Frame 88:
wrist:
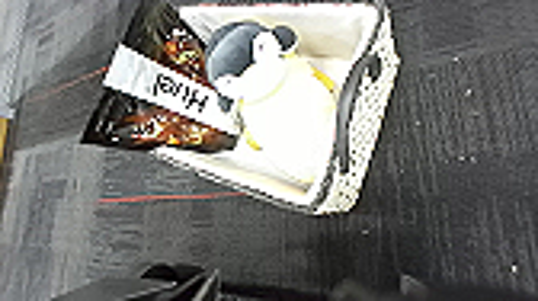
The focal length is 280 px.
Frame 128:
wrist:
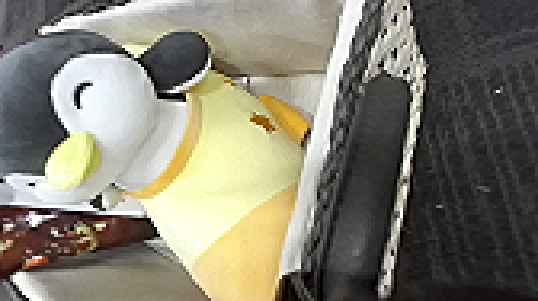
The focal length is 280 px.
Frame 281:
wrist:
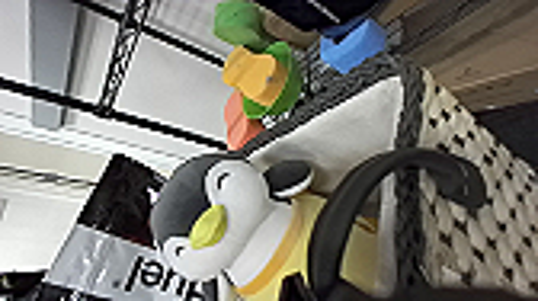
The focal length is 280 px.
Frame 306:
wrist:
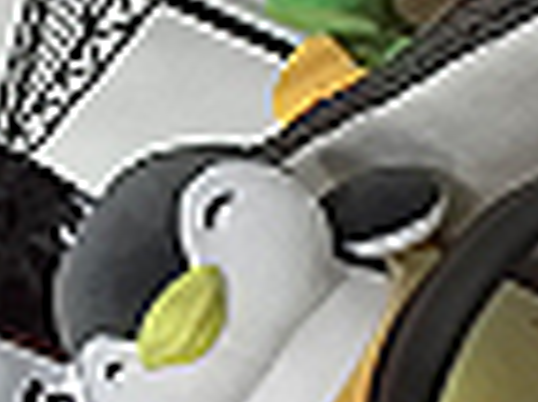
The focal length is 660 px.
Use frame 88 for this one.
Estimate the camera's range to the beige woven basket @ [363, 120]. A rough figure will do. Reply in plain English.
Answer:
40 centimetres or so.
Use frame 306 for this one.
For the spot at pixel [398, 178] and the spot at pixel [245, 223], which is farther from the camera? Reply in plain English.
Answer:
My answer is the spot at pixel [398, 178].
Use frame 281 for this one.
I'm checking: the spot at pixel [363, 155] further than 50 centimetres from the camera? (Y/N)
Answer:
N
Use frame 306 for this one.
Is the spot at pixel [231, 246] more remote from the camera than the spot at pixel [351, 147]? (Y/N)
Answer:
N
